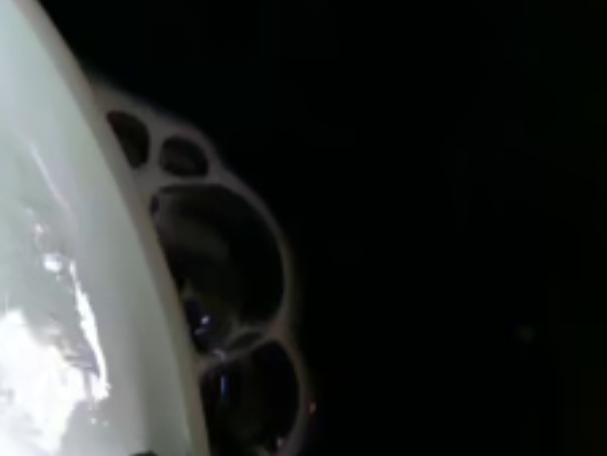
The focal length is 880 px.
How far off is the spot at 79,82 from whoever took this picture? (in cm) 9.0 cm
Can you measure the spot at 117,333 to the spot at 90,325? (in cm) 0.4 cm
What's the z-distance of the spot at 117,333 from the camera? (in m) 0.098 m
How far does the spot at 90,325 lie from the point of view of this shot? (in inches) 3.9 in
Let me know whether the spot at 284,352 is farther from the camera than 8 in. no
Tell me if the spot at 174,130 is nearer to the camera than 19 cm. yes
